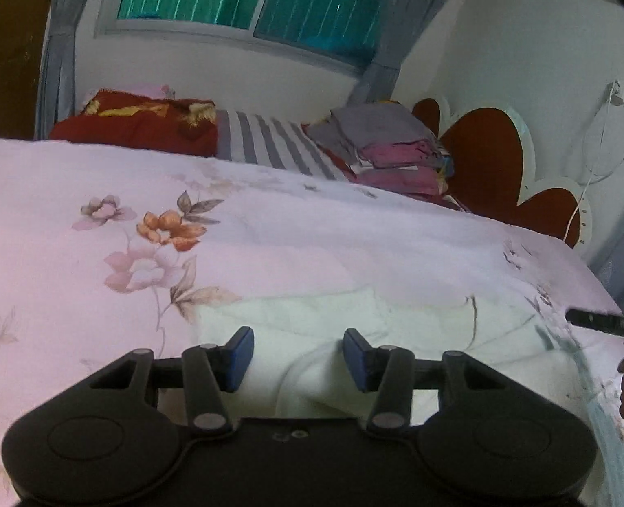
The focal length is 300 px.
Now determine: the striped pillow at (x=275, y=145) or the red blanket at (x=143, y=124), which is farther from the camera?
the striped pillow
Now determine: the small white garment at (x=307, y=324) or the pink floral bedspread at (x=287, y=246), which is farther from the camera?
the pink floral bedspread
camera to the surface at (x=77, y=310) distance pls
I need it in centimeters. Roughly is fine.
roughly 14 centimeters
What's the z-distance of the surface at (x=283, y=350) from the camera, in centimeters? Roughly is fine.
roughly 18 centimeters
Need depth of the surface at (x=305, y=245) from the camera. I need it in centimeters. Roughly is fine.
roughly 27 centimeters
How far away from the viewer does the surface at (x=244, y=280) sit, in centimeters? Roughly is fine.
roughly 22 centimeters
